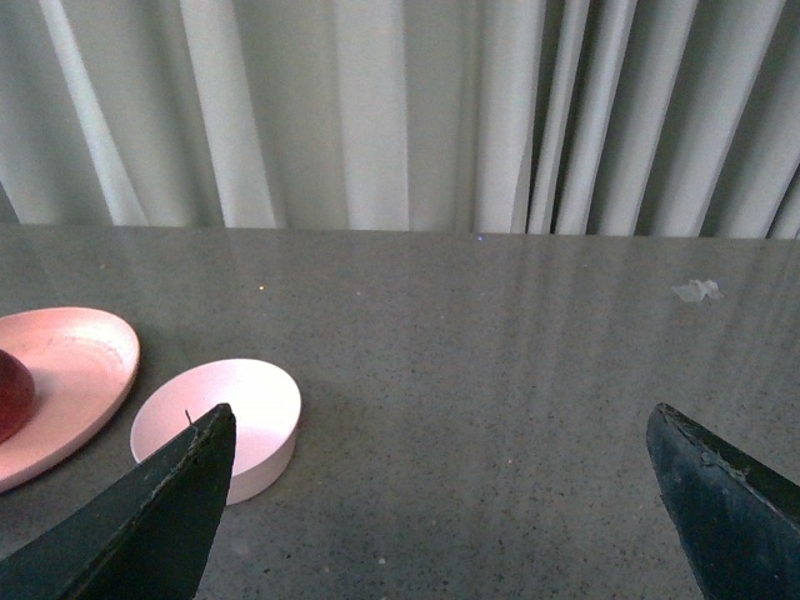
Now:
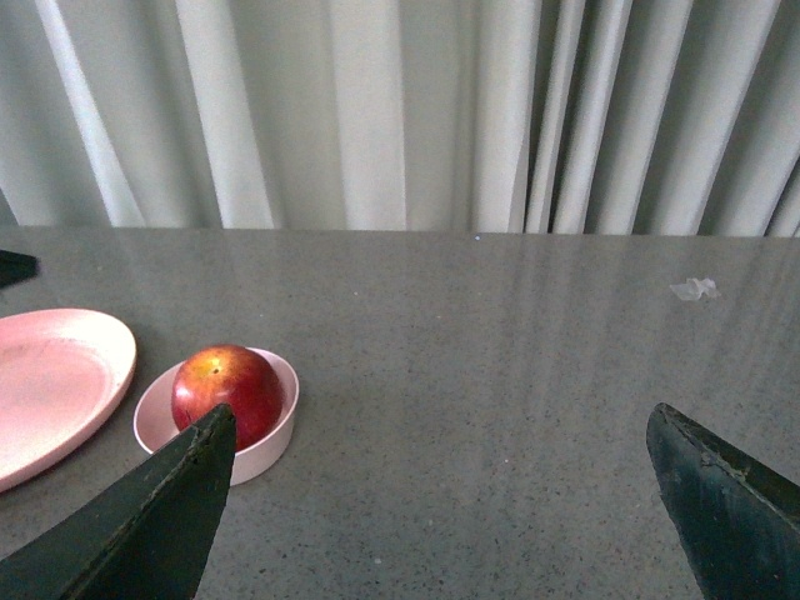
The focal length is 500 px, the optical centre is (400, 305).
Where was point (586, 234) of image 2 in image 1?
[589, 235]
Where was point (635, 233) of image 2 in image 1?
[637, 234]
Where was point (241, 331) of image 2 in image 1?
[244, 331]
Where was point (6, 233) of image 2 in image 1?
[8, 231]
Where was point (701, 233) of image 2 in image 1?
[704, 234]
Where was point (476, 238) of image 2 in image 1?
[479, 238]
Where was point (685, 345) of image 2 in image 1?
[687, 347]
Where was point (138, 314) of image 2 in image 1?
[140, 313]
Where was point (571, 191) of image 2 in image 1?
[574, 193]
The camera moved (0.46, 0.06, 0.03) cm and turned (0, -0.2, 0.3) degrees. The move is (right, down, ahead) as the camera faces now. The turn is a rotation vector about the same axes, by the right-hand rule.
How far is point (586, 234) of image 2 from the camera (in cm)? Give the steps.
In image 1: (589, 235)
Lens distortion: small
Without the rotation = (589, 235) rotated by (0, 0.2, -0.3) degrees = (591, 234)
Shift in x = 591 - 586 = 5 px, too small to triangulate
Depth by eye ≈ 71.8 cm
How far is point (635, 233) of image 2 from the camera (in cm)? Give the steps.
In image 1: (637, 234)
Lens distortion: small
Without the rotation = (637, 234) rotated by (0, 0.2, -0.3) degrees = (639, 233)
Shift in x = 639 - 635 = 4 px, too small to triangulate
Depth by eye ≈ 72.1 cm
